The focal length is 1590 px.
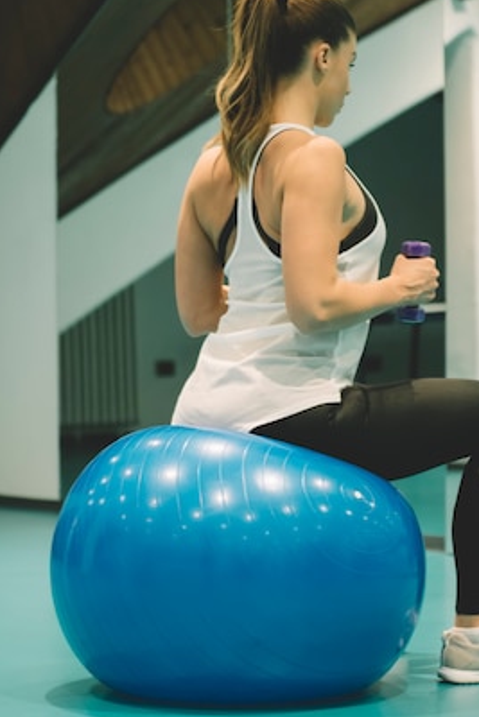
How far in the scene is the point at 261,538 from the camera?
10.1 feet

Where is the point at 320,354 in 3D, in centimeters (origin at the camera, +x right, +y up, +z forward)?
(17, 1, 330)

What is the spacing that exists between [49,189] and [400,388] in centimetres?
428

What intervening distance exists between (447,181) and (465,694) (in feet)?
9.83

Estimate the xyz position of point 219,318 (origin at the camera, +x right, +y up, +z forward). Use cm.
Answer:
(-5, 9, 366)

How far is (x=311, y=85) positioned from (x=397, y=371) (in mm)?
3217

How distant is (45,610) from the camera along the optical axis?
4.57 m

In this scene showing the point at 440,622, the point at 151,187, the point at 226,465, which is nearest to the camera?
the point at 226,465

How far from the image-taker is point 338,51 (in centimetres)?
336

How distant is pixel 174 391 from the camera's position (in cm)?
970

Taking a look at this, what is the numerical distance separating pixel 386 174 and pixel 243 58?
2598 millimetres

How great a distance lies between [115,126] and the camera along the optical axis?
7.22 metres

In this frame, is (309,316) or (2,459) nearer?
(309,316)

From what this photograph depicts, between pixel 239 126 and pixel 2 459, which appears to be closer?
pixel 239 126

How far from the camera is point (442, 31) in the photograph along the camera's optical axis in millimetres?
5808

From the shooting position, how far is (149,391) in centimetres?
1004

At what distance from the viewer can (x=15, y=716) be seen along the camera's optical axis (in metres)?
3.21

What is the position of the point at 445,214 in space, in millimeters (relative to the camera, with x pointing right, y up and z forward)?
(779, 545, 5985)

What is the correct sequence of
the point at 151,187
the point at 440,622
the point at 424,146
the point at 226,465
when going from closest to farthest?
the point at 226,465
the point at 440,622
the point at 424,146
the point at 151,187

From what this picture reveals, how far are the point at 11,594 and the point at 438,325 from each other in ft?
6.63

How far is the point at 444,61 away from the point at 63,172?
7.09 feet

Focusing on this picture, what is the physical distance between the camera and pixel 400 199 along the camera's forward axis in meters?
5.82
